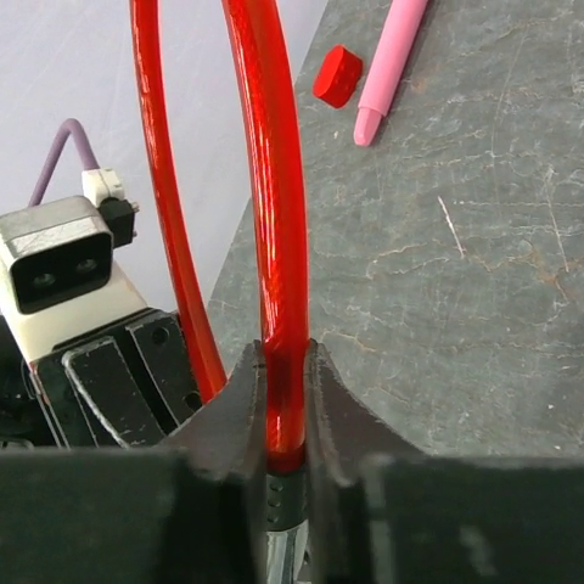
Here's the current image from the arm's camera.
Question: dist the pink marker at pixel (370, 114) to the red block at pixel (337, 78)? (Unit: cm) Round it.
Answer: It comes to 9 centimeters.

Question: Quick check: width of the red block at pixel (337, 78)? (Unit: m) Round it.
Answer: It's about 0.05 meters across.

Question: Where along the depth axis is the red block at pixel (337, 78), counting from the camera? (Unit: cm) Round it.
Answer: Depth: 60 centimeters.

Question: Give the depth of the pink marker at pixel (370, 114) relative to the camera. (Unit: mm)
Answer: The camera is 539 millimeters from the pink marker at pixel (370, 114).

